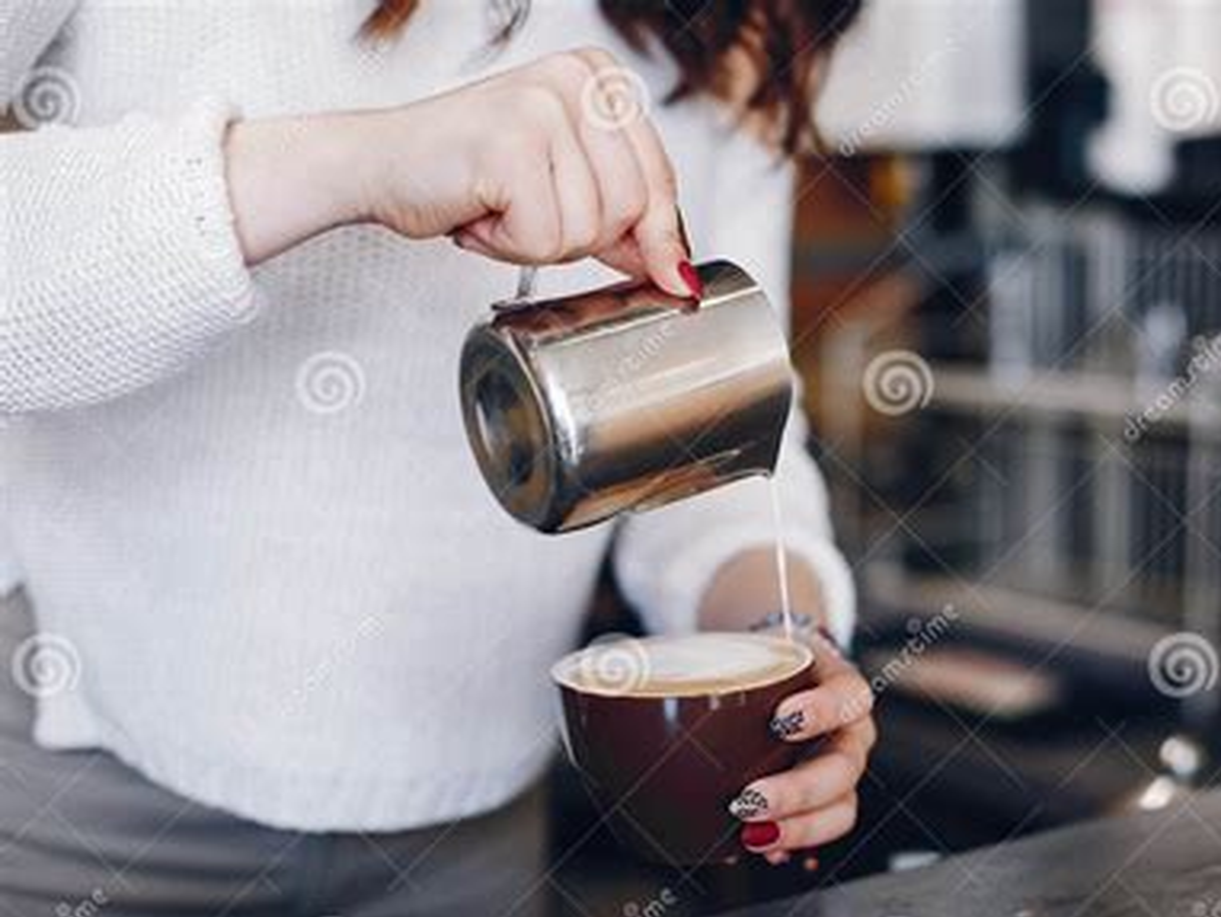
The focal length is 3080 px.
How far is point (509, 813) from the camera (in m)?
1.413
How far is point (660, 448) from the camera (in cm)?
111.4
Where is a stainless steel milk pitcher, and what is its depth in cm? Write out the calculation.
Pixel: (624, 397)
Endpoints: (468, 432), (787, 359)
Apparent size = sqrt((787 - 468)^2 + (432 - 359)^2) = 327 px
Actual size ≈ 11.8 cm
Depth = focal length * actual size / apparent size = 3080 * 11.8 / 327 = 111.1 cm
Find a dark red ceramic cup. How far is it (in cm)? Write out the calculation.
Pixel: (679, 736)
Endpoints: (596, 803), (797, 643)
Apparent size = sqrt((797 - 596)^2 + (803 - 643)^2) = 257 px
Actual size ≈ 9.5 cm
Depth = focal length * actual size / apparent size = 3080 * 9.5 / 257 = 113.9 cm
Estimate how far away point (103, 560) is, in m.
1.291
